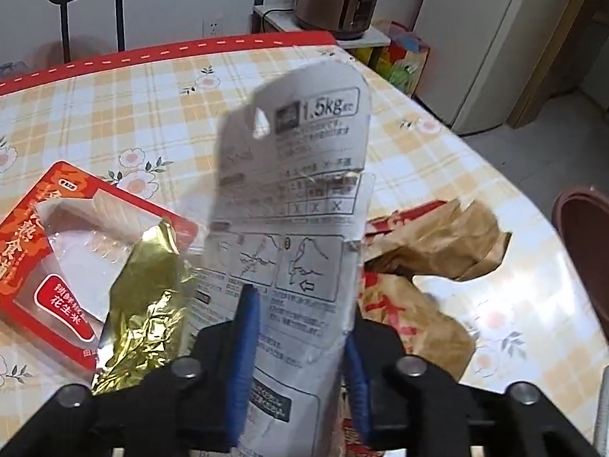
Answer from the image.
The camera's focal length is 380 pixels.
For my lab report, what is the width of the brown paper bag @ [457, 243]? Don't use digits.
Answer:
Four centimetres.
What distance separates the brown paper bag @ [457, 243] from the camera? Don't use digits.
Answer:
Twenty centimetres.
